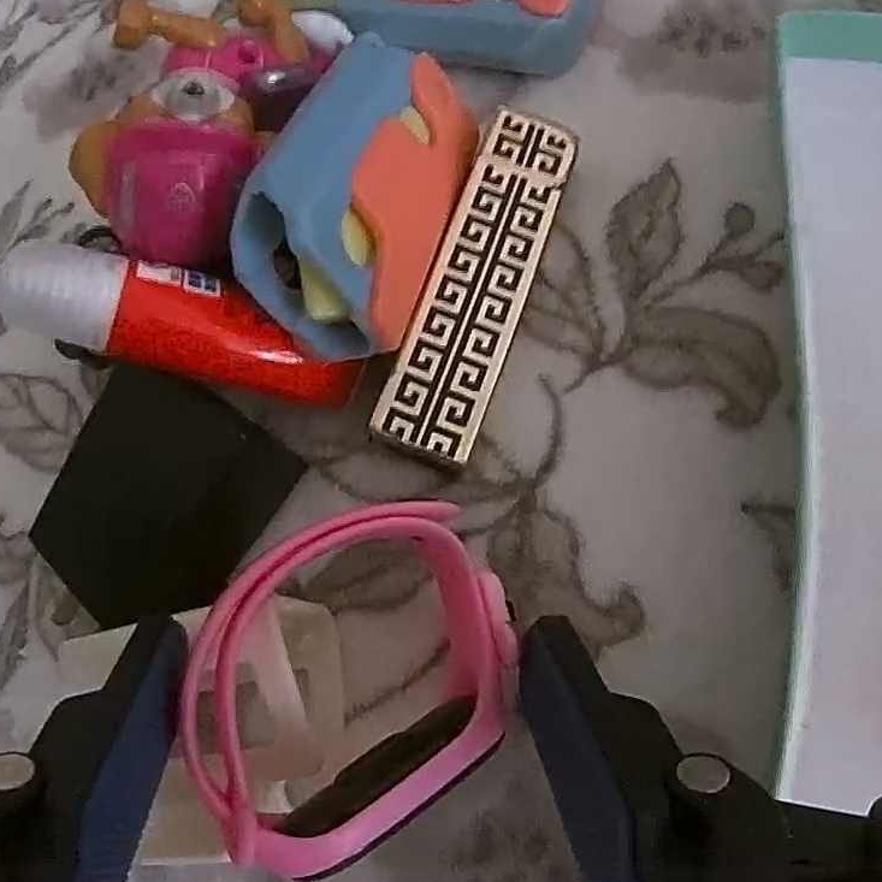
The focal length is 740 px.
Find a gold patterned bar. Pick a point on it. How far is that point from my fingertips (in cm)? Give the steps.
Where the fingertips would meet: pixel (351, 637), depth ~ 12.9 cm
Gold patterned bar: pixel (478, 285), depth ~ 14.2 cm
Ahead = object depth - fingertip depth = 14.2 - 12.9 = 1.3 cm
Right of the fingertips ~ 2.5 cm
Down from the fingertips ~ -6.6 cm
Total distance = sqrt(ahead**2 + right**2 + down**2) = sqrt(1.3**2 + 2.5**2 + (-6.6)**2) = 7.2 cm
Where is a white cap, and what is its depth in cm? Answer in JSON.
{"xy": [60, 289], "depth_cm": 13.2}
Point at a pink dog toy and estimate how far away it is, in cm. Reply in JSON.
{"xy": [165, 153], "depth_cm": 13.0}
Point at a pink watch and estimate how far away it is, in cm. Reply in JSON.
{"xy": [357, 670], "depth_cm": 14.4}
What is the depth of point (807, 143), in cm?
13.3
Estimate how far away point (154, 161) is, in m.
0.130
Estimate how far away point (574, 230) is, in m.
0.154
